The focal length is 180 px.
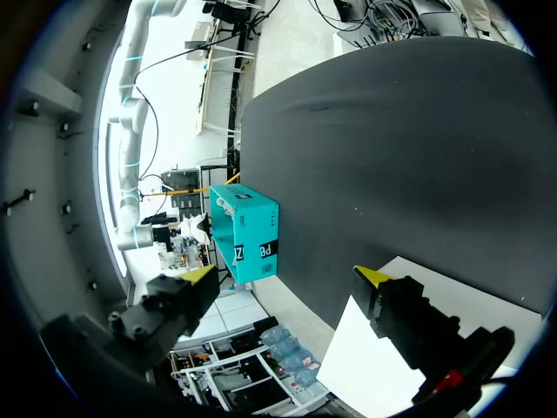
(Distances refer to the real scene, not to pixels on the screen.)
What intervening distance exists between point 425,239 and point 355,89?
310 mm

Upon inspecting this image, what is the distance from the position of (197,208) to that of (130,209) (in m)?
2.34

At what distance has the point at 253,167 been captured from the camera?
743 millimetres

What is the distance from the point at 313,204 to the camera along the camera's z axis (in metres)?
0.46

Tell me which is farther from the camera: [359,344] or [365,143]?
[365,143]

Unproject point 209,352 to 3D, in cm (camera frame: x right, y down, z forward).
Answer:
(-120.4, 242.0, 208.9)

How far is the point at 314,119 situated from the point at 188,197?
8.959 feet

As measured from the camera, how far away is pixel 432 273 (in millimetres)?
204

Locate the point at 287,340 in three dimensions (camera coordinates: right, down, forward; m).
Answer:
(0.069, 1.920, 2.082)

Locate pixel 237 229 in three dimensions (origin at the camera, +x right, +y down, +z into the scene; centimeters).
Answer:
(-13.7, 7.5, 53.8)

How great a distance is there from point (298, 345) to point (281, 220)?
240.2 centimetres

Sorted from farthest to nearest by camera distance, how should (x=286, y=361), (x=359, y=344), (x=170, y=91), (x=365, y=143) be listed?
(x=170, y=91)
(x=286, y=361)
(x=365, y=143)
(x=359, y=344)

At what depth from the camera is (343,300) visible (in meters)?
0.40

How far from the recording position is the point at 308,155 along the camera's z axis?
1.483 feet

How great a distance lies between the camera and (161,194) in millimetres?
2114

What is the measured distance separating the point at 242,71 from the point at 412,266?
371.7 cm

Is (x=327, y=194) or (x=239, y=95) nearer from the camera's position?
(x=327, y=194)

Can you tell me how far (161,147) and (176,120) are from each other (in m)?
0.53

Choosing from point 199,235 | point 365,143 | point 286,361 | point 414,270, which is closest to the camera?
point 414,270

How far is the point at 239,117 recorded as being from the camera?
2.92 metres

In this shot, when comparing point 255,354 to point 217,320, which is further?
point 217,320

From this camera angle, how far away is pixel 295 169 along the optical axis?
50.7 cm

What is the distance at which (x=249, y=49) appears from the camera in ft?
7.88
